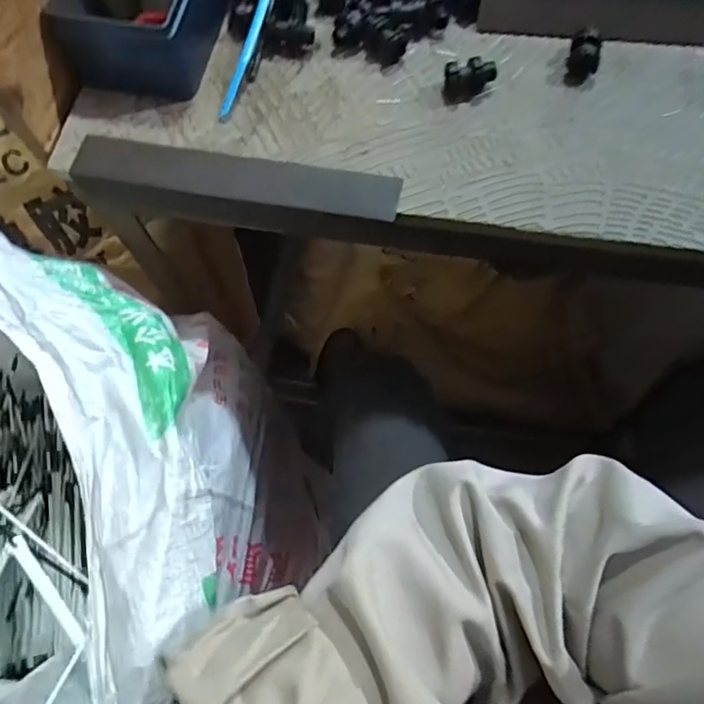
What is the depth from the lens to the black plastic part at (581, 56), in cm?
42.5
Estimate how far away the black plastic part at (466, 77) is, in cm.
41.9
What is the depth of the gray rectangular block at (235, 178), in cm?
40.2
